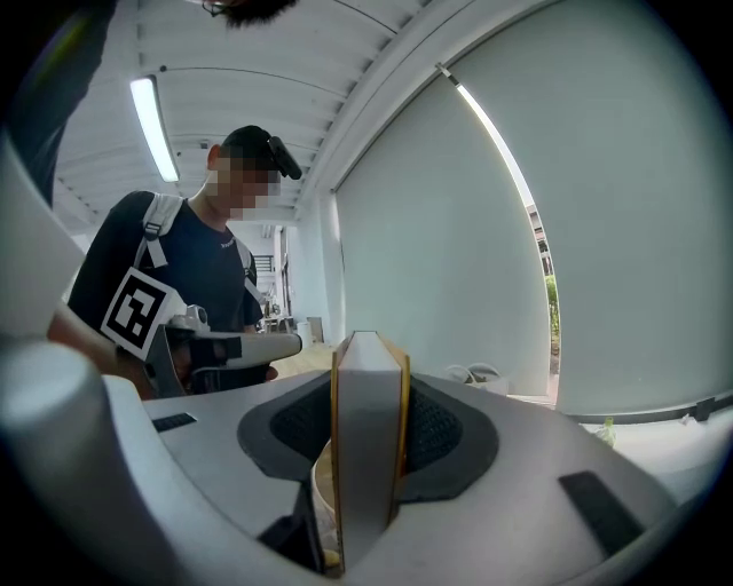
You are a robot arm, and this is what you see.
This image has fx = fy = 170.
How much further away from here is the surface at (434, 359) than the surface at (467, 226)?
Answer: In this image, the surface at (434, 359) is behind the surface at (467, 226) by roughly 22.9 cm.
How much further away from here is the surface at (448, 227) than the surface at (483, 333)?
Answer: In this image, the surface at (448, 227) is behind the surface at (483, 333) by roughly 11.7 cm.
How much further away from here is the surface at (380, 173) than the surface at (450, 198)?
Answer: In this image, the surface at (380, 173) is behind the surface at (450, 198) by roughly 43.7 cm.
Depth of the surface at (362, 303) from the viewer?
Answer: Relative to the camera, the surface at (362, 303) sits at a depth of 166.6 cm.
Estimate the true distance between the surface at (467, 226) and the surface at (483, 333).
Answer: The direct distance between the surface at (467, 226) and the surface at (483, 333) works out to 56.4 cm.
